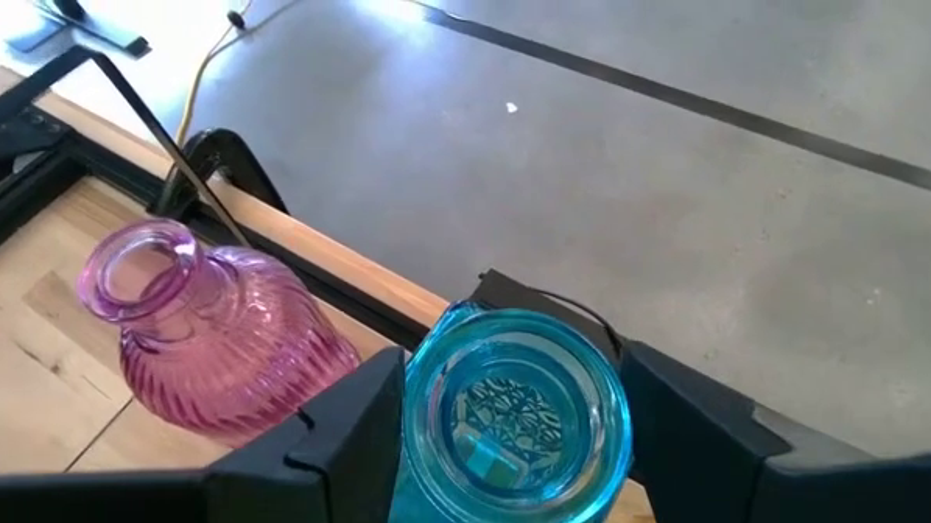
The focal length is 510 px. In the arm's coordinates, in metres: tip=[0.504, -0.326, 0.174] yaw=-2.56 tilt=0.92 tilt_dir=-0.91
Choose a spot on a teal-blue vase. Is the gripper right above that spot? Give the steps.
Teal-blue vase: pixel (514, 419)
Going straight down, the gripper lands at: (515, 366)
Error right in the image ≈ 0.000 m
Error up in the image ≈ -0.011 m
Image right, in the arm's axes = (cos(yaw), sin(yaw)) = (cos(-2.56), sin(-2.56)) = (-0.836, -0.549)
Image up, in the arm's axes = (-sin(yaw), cos(yaw)) = (0.549, -0.836)
Move = error right * image right + error up * image up = 0.000 * (-0.836, -0.549) + (-0.011) * (0.549, -0.836) = (-0.006, 0.009) m
Target = tip + move = (0.504, -0.326) + (-0.006, 0.009) = (0.498, -0.317) m
Distance to move = sqrt((-0.006)^2 + 0.009^2) = 0.011 m
Lined up (within 0.02 m)? 0.011 < 0.02, so yes
